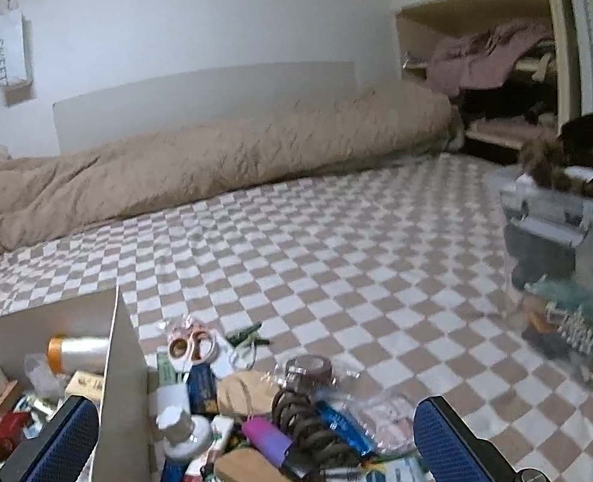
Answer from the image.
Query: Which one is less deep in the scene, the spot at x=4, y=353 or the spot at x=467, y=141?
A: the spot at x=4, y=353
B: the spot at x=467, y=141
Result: A
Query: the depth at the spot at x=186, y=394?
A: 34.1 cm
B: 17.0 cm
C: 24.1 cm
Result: A
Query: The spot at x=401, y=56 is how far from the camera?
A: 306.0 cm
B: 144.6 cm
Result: B
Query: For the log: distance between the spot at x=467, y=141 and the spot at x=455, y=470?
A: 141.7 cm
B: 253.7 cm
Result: A
